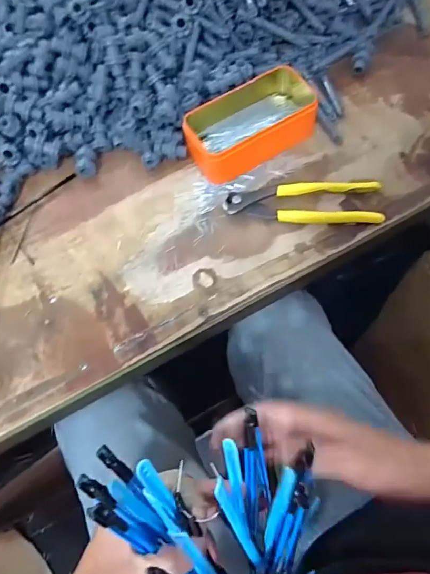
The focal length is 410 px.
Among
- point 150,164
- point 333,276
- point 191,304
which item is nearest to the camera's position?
point 191,304

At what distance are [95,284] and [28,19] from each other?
1.055 ft

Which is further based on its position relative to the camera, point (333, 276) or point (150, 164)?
point (333, 276)

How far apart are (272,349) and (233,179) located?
0.652ft

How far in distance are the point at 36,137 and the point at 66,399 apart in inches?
11.59

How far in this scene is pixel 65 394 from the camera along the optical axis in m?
0.400

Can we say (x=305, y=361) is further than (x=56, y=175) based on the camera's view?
No

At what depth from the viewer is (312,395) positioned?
451 mm

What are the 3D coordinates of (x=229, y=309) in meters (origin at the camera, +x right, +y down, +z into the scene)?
(0.015, 0.022, 0.416)

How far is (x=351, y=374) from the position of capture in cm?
46.6

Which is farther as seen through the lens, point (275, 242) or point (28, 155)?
point (28, 155)

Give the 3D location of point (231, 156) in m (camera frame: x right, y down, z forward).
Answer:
(0.018, -0.146, 0.454)

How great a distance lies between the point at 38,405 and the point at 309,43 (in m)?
0.515

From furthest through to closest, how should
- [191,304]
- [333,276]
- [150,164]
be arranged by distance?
[333,276]
[150,164]
[191,304]

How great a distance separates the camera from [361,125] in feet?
1.572

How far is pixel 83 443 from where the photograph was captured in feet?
1.495

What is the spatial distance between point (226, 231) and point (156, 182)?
11.2cm

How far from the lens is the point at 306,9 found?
50.1 centimetres

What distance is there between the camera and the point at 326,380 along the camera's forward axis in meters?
0.451

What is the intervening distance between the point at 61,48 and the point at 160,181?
0.604 ft

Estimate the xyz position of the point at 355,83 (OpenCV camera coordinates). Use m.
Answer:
(0.175, -0.254, 0.504)

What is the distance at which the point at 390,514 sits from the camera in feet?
1.405

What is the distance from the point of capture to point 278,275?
1.389 ft
